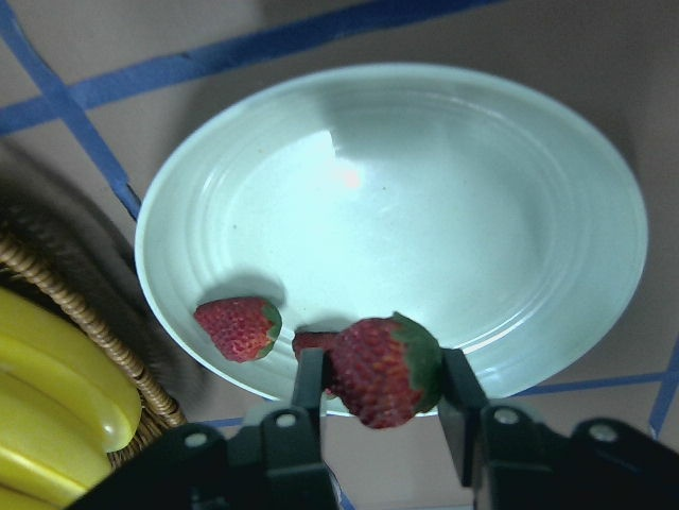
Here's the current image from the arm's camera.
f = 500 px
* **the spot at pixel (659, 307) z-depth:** 24 centimetres.
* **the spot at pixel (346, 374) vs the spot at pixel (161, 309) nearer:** The spot at pixel (346, 374).
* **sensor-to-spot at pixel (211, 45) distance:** 16 centimetres.
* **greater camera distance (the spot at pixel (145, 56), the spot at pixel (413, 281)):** The spot at pixel (413, 281).
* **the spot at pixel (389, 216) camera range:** 20 centimetres.
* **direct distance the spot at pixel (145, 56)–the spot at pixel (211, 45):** 2 centimetres.
